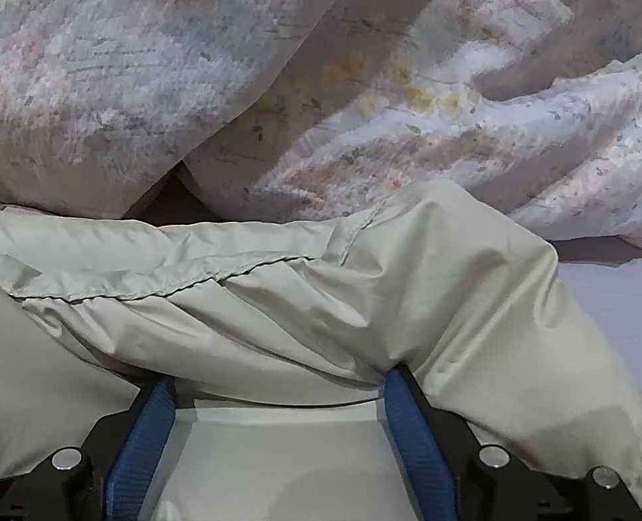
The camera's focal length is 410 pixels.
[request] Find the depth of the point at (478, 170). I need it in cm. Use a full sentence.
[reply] Along the camera's viewing axis, the point at (478, 170) is 15.8 centimetres out.
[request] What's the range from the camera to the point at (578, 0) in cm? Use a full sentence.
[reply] From where the picture was taken, the point at (578, 0) is about 13.6 centimetres away.
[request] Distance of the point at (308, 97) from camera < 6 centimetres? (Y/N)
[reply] N.
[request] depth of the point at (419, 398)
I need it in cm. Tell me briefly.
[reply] The camera depth at the point at (419, 398) is 9.7 centimetres.
